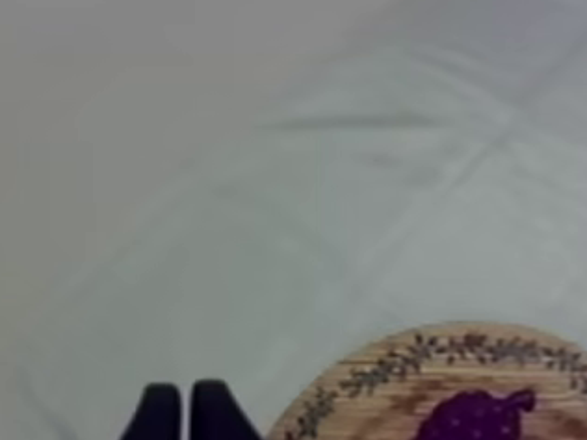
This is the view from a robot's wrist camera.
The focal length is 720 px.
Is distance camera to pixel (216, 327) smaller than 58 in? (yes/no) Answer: yes
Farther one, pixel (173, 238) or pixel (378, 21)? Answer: pixel (378, 21)
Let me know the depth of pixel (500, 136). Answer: 26.6 in
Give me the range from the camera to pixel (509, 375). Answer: 20.4 in
